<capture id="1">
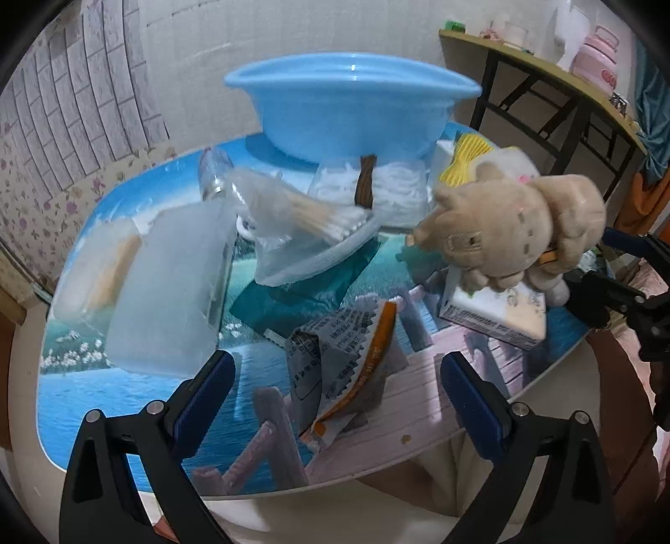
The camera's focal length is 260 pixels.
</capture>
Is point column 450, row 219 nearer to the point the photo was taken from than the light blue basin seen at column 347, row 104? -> yes
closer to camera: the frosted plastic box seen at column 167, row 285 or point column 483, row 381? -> Point column 483, row 381 is closer.
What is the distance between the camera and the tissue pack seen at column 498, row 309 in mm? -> Close to 113 millimetres.
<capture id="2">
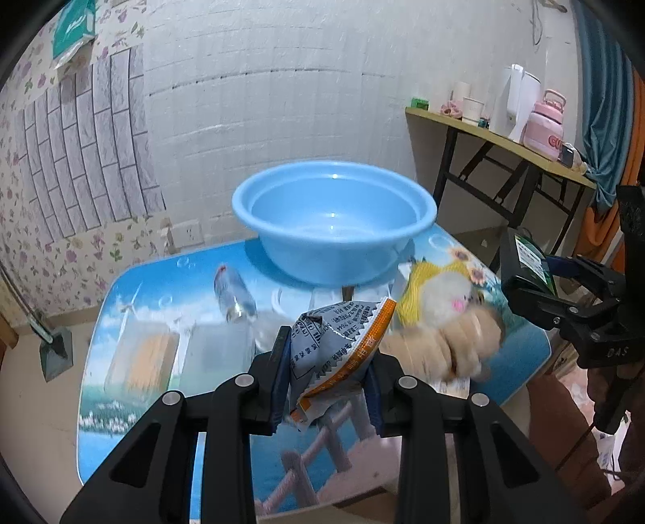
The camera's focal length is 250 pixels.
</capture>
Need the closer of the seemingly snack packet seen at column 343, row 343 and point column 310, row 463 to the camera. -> The seemingly snack packet seen at column 343, row 343 is closer to the camera.
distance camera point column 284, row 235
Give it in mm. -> The camera is 210 millimetres from point column 284, row 235.
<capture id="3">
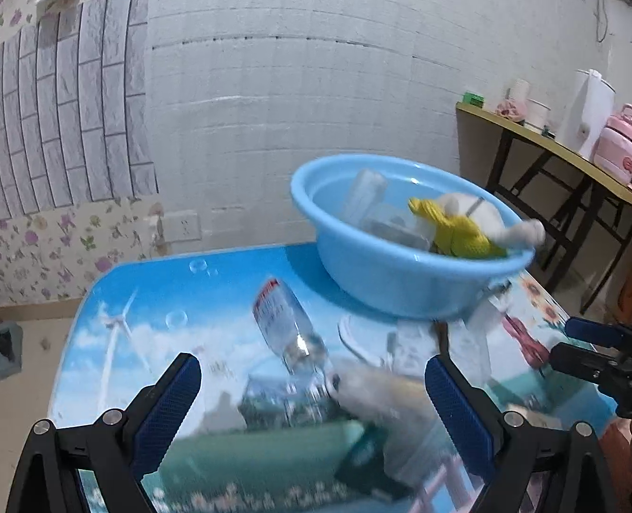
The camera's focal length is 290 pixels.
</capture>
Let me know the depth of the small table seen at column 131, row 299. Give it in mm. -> Approximately 251 millimetres.
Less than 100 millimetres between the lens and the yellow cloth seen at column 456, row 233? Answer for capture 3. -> no
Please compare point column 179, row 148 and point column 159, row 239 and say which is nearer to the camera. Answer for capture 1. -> Point column 159, row 239 is closer to the camera.
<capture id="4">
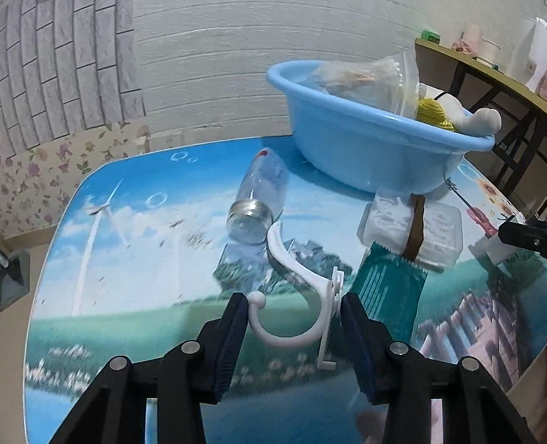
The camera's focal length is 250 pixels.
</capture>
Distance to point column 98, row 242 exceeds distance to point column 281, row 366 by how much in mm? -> 59 millimetres, approximately.
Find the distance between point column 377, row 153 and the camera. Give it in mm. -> I'd say 181 millimetres.
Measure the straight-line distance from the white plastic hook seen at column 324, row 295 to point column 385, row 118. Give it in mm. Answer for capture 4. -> I get 116 millimetres.
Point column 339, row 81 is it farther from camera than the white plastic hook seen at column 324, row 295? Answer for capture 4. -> yes
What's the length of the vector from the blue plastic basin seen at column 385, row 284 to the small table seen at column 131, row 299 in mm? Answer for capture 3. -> They're about 247 millimetres apart.
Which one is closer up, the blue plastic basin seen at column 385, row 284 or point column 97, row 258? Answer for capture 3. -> The blue plastic basin seen at column 385, row 284 is in front.
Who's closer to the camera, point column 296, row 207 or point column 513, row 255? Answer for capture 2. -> The nearer one is point column 513, row 255.
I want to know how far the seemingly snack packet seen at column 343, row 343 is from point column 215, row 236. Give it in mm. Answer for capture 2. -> Looks like 873 millimetres.
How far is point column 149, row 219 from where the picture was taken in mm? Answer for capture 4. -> 202 millimetres.
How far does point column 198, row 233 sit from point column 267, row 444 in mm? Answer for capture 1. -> Just about 119 millimetres.
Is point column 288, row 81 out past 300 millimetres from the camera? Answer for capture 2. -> yes
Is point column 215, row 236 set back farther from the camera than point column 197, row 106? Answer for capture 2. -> yes
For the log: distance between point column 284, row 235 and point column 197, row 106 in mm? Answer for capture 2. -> My estimate is 649 millimetres.
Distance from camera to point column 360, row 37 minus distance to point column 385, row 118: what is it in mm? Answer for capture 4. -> By about 459 millimetres.
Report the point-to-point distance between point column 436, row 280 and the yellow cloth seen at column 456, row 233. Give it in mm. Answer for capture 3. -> My estimate is 47 millimetres.
